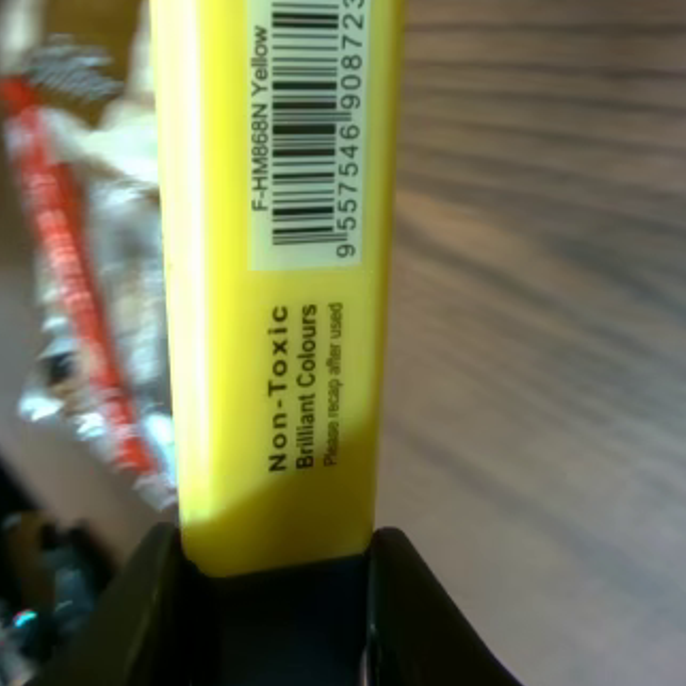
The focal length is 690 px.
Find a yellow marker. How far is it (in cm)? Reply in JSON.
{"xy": [278, 1], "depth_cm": 6.4}
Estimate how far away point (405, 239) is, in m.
0.17
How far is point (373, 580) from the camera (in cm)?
8.4
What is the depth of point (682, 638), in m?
0.16
